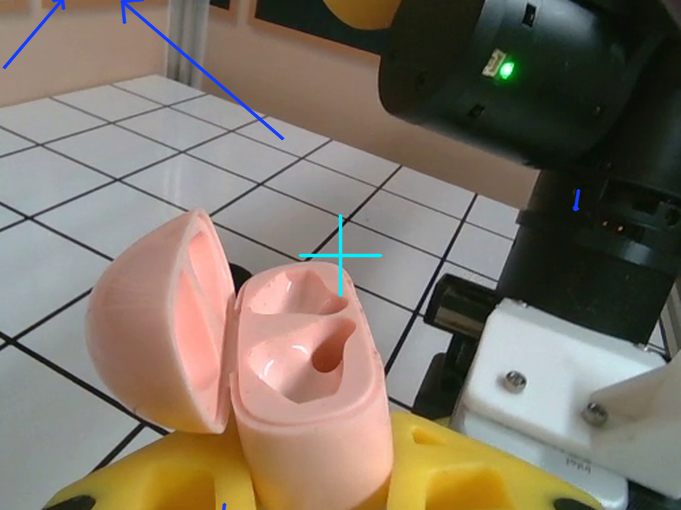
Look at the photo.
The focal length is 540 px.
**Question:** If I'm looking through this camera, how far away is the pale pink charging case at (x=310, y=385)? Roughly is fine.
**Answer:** 8 cm

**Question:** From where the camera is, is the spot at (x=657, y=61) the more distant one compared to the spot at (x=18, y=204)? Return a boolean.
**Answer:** false

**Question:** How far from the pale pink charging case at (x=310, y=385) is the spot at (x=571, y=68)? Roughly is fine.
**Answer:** 13 cm

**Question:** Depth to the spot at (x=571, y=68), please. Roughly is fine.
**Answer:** 16 cm

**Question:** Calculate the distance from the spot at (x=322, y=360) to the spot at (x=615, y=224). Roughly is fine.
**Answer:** 14 cm

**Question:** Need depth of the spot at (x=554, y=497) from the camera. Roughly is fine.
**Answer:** 7 cm

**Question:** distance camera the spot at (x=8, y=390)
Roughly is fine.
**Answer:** 28 cm

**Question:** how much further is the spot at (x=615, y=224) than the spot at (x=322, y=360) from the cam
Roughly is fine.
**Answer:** 10 cm

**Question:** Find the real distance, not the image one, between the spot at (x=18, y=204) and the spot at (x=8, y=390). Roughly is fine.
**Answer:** 20 cm

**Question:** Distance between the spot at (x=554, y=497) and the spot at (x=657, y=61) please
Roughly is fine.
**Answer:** 16 cm

